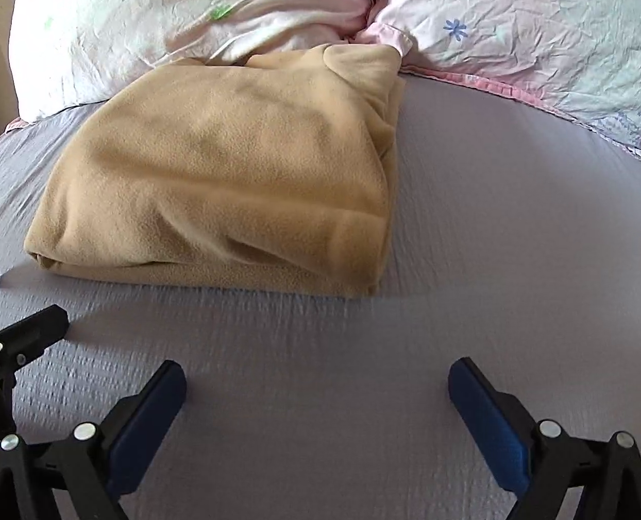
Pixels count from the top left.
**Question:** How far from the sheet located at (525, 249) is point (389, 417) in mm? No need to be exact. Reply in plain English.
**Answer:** Roughly 128 mm in a straight line.

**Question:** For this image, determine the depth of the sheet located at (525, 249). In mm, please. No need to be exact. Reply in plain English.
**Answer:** The depth is 161 mm.

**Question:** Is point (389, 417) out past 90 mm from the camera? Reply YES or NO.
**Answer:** YES

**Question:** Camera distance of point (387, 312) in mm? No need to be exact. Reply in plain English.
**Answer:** I'd say 135 mm.

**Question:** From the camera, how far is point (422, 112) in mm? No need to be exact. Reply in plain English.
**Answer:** Close to 248 mm.

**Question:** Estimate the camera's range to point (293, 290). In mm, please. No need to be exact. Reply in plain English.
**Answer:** It's 135 mm away.

